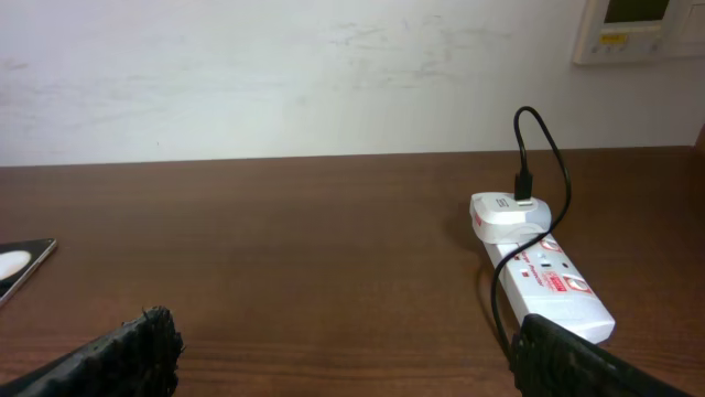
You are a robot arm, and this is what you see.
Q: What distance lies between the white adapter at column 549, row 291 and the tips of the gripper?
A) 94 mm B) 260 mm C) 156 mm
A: B
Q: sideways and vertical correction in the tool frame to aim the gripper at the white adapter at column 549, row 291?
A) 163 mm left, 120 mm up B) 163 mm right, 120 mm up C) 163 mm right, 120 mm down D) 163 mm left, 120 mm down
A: C
